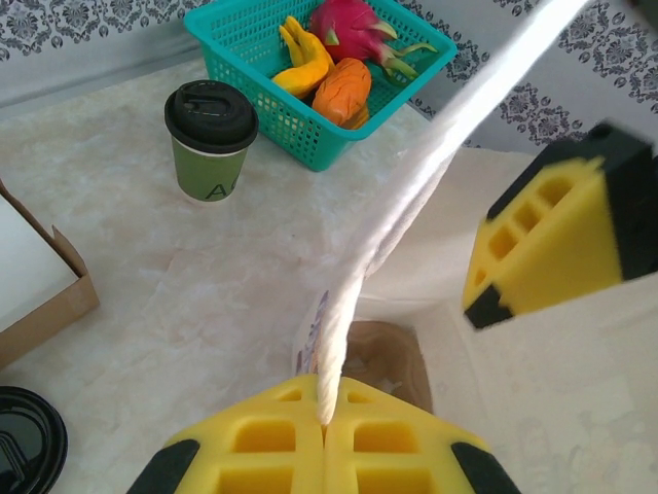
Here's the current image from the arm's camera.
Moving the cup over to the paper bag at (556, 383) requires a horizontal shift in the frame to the right.
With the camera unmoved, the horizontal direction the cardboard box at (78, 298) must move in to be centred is right.
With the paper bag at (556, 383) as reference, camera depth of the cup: farther.
